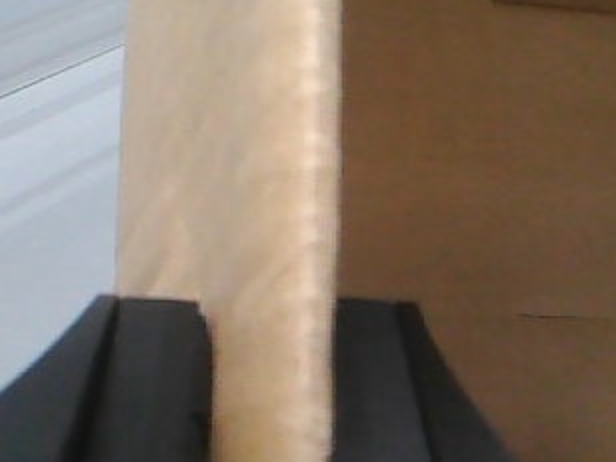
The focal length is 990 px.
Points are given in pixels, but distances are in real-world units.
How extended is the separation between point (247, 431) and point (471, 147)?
11.55 inches

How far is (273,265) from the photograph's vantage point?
0.097 meters

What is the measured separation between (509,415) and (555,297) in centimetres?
4.7

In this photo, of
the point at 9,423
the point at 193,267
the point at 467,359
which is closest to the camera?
the point at 9,423

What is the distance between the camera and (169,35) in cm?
16.8

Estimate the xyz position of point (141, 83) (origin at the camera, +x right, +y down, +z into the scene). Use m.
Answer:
(-0.036, -0.032, 0.210)

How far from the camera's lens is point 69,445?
8.3cm

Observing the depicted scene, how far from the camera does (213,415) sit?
98 mm

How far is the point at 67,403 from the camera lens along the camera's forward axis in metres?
0.088

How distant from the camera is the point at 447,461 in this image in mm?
90

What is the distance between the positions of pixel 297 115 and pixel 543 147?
0.979 ft

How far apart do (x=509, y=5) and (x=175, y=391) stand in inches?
12.95

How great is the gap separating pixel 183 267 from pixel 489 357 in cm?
25.5

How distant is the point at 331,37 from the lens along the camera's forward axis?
3.93 inches

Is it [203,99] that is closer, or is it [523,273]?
[203,99]

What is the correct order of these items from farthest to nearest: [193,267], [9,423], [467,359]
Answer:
[467,359] → [193,267] → [9,423]

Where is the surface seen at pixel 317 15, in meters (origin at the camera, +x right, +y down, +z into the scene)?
(0.001, -0.022, 0.099)

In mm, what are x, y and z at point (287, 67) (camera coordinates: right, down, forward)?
(-2, -17, 101)

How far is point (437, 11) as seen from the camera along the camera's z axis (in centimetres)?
38.1

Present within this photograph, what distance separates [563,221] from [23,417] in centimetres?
31.7

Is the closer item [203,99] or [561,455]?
[203,99]

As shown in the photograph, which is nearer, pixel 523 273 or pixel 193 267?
pixel 193 267

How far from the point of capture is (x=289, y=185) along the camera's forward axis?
97 millimetres
